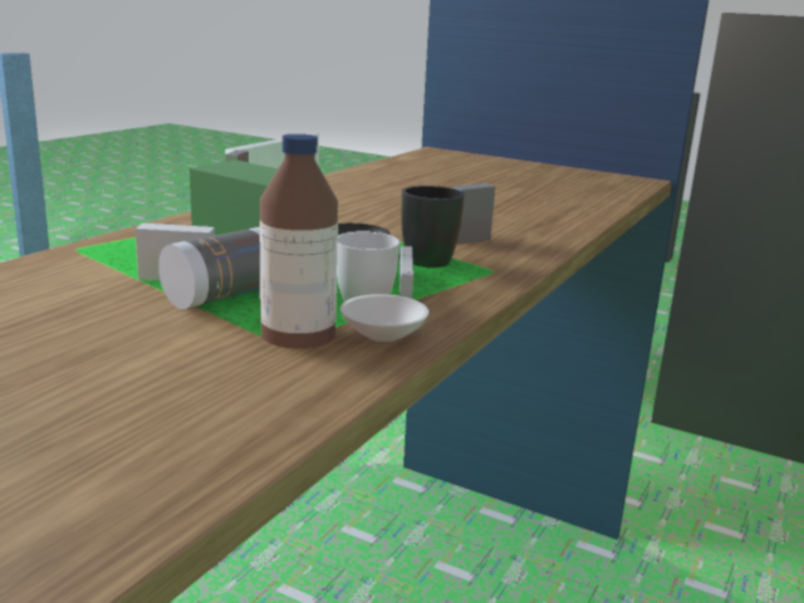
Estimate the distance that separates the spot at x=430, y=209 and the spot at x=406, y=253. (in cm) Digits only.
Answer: 6
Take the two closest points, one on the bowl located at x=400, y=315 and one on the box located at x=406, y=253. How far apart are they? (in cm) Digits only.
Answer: 6
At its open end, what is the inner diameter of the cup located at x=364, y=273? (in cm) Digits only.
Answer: 6
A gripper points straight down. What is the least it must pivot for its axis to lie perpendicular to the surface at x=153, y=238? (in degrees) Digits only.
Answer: 90
